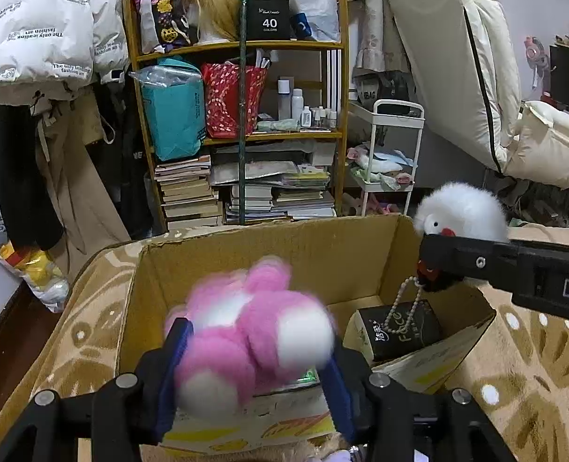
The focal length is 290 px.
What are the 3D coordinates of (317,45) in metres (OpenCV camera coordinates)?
(0.122, -0.603, 0.799)

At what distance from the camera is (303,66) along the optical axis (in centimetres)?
105.5

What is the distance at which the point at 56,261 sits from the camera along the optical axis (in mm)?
735

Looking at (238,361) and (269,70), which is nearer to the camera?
(238,361)

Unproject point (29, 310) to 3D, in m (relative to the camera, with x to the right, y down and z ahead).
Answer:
(-0.997, 0.300, 0.776)

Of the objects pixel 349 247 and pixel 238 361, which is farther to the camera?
pixel 349 247

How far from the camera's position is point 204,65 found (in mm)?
782

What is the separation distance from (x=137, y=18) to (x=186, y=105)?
0.358 metres

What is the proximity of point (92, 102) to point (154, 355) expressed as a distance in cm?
96.8

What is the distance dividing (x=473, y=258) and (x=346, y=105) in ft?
3.007

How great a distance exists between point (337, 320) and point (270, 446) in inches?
5.90

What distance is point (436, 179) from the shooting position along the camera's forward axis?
4.699 feet

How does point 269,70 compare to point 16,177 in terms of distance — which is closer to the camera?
point 16,177

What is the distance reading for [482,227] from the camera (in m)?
0.126

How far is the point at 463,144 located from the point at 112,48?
112.3cm

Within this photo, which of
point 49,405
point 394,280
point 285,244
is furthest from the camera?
point 394,280

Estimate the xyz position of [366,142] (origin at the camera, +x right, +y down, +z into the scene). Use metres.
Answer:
(0.321, -0.342, 1.050)

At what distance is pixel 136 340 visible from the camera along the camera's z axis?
6.22 inches

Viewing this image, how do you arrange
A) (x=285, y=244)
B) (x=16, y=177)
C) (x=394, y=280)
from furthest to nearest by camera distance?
(x=16, y=177) > (x=394, y=280) > (x=285, y=244)

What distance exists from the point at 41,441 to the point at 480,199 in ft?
0.665

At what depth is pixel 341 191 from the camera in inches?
43.35

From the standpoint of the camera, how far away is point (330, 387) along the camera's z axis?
8.2cm

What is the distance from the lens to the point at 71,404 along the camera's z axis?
0.056 meters
